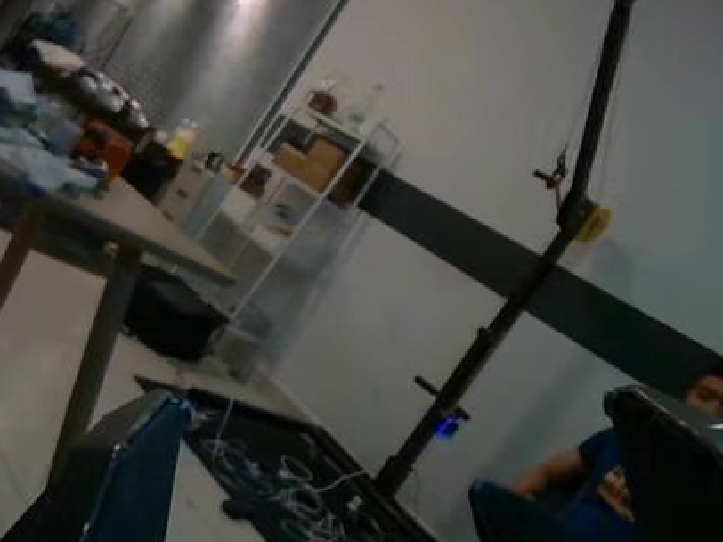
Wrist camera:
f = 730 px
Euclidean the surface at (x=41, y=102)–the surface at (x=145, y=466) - 49.3 inches.
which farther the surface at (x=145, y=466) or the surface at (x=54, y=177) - The surface at (x=54, y=177).
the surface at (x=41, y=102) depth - 47.2 inches.
